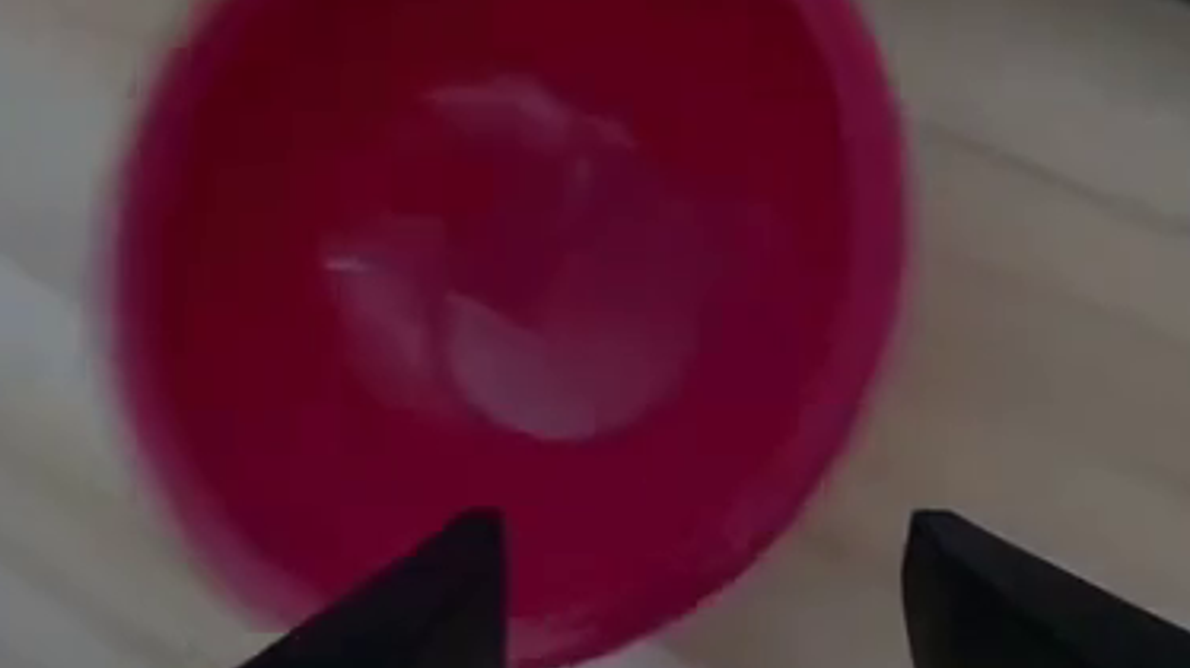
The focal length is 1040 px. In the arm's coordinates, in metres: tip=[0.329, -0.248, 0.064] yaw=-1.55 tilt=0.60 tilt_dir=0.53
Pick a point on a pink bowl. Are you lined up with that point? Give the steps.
Pink bowl: pixel (507, 224)
Going straight down, the gripper lands at: (742, 544)
Offset right in the image: about -0.047 m
Offset up in the image: about 0.056 m
Image right, in the arm's axes = (cos(yaw), sin(yaw)) = (cos(-1.55), sin(-1.55)) = (0.021, -1.000)
Image up, in the arm's axes = (-sin(yaw), cos(yaw)) = (1.000, 0.021)
Move = offset right * image right + offset up * image up = -0.047 * (0.021, -1.000) + 0.056 * (1.000, 0.021) = (0.055, 0.048) m
New position = tip + move = (0.329, -0.248) + (0.055, 0.048) = (0.384, -0.200) m
Distance to move = sqrt(0.055^2 + 0.048^2) = 0.073 m
Lined up (within 0.02 m)? 0.073 >= 0.02, so no
